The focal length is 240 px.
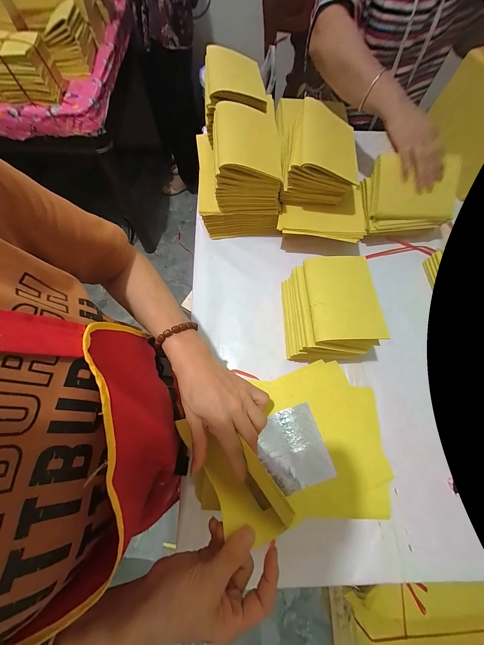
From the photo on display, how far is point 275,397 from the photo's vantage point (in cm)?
32.5

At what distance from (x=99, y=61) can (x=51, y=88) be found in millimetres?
350

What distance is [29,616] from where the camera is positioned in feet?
0.435

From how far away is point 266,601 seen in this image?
204 mm

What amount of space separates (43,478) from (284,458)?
0.245m

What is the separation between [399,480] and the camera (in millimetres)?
379

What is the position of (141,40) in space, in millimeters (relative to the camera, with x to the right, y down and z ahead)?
(-473, -1336, 1120)

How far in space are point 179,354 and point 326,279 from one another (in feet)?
0.857

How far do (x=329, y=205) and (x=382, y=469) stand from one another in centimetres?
46.6

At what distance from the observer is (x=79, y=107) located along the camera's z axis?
0.849m

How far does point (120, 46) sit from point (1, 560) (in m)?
1.742

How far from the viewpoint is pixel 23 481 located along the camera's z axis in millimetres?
131

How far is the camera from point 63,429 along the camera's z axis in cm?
15.1

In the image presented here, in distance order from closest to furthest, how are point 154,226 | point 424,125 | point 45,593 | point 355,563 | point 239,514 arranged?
point 45,593, point 239,514, point 355,563, point 424,125, point 154,226

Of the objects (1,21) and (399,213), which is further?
(1,21)

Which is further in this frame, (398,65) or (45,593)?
(398,65)

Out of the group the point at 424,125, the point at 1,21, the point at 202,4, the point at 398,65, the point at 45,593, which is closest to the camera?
the point at 45,593

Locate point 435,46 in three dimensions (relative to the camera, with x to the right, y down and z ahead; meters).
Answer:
(0.534, -0.762, 0.653)

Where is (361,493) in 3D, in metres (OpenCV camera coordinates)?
(0.144, 0.206, 0.285)

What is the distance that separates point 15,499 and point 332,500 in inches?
11.90

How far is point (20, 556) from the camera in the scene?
0.408 ft

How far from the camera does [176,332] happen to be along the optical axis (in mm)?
278

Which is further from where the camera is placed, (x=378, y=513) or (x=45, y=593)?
(x=378, y=513)
